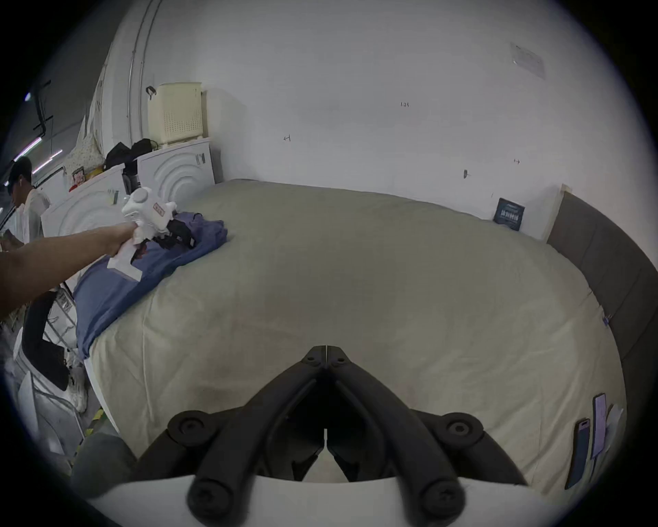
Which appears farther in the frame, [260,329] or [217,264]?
[217,264]

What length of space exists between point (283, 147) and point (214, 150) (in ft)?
2.242

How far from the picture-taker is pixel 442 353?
0.232 metres

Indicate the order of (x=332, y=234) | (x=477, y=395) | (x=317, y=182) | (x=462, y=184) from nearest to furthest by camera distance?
(x=477, y=395)
(x=332, y=234)
(x=462, y=184)
(x=317, y=182)

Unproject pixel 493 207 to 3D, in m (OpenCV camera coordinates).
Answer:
(0.835, -0.288, 0.728)

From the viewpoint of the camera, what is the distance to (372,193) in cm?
89.3

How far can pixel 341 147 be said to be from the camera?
895 mm

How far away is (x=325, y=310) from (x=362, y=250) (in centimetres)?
19.9

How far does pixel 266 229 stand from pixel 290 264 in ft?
0.633

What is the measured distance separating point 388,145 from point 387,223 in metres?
0.506

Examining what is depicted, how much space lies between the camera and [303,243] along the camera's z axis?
0.467 m

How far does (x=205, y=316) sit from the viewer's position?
27.6cm

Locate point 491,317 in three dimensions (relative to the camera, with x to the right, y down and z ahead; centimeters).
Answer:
(30.7, 10.1, 27.3)

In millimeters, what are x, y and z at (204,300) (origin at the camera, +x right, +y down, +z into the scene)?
(-227, 67, 305)

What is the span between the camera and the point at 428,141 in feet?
2.352

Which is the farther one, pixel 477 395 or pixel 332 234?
pixel 332 234

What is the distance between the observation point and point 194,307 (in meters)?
0.290

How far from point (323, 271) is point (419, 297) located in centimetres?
19.0

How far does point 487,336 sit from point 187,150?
1577 mm

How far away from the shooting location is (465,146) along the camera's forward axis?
2.134ft

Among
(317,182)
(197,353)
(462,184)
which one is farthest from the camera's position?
(317,182)

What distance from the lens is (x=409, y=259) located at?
426 mm

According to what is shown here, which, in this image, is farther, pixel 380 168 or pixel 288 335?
pixel 380 168
